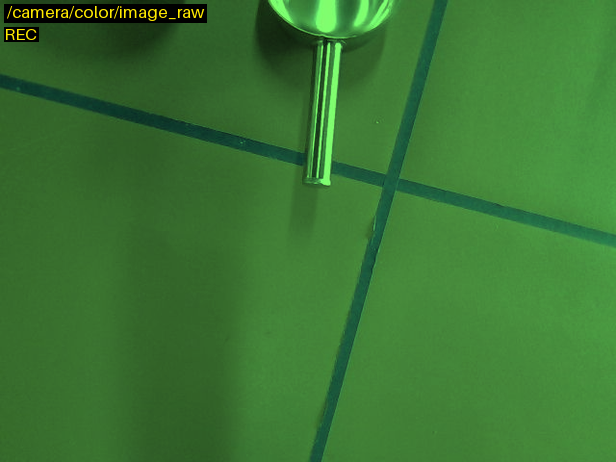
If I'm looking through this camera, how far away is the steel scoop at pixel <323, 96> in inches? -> 11.4
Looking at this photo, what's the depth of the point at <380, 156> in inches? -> 13.5
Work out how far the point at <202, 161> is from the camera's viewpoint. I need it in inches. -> 13.3
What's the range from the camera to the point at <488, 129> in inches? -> 13.5
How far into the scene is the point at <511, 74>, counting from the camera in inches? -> 13.4
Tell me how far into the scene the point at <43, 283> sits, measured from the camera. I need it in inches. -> 13.4
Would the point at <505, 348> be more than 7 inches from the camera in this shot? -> yes
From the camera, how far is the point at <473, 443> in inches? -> 14.3
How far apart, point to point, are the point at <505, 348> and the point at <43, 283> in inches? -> 14.4
